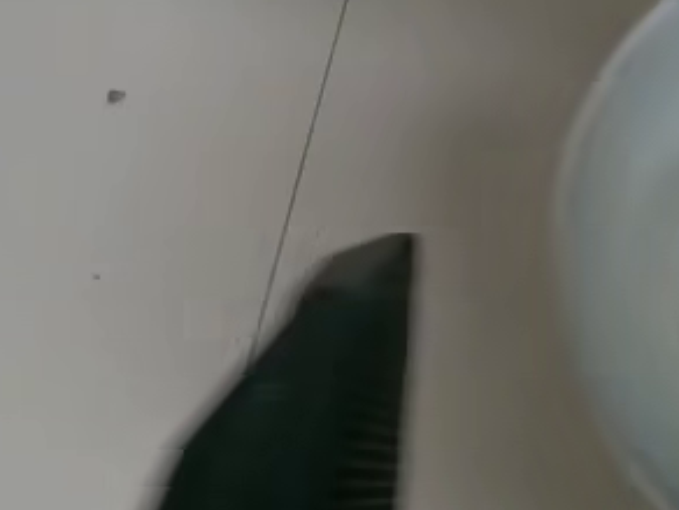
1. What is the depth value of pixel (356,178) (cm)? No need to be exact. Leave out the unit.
20
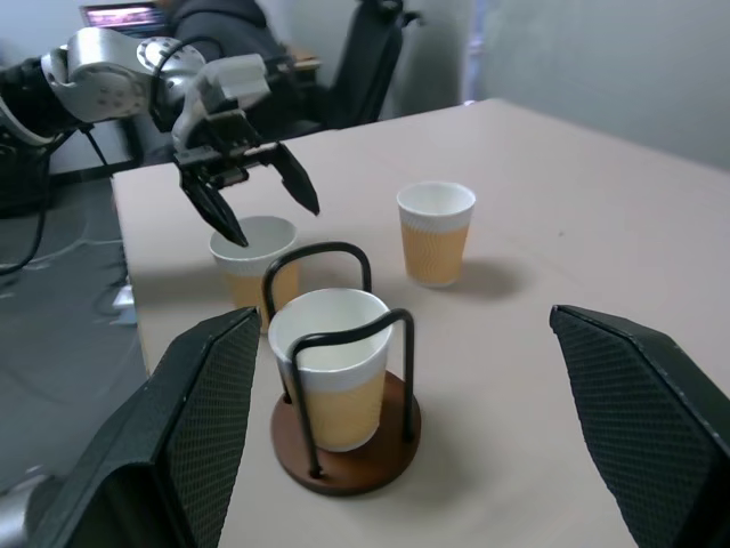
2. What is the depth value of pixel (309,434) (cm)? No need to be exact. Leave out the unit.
25
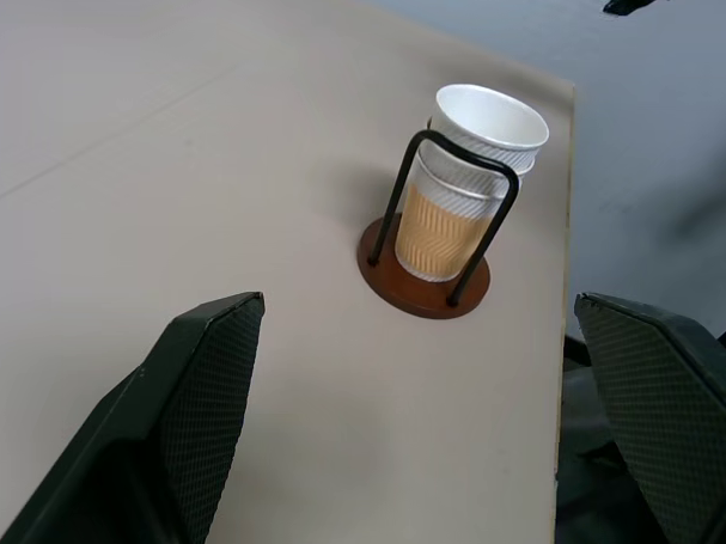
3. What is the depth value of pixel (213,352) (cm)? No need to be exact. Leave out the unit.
7
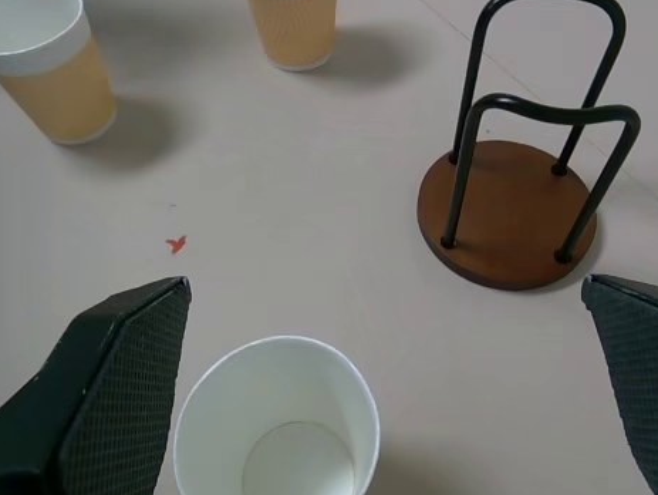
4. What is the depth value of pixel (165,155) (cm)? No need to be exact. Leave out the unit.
37
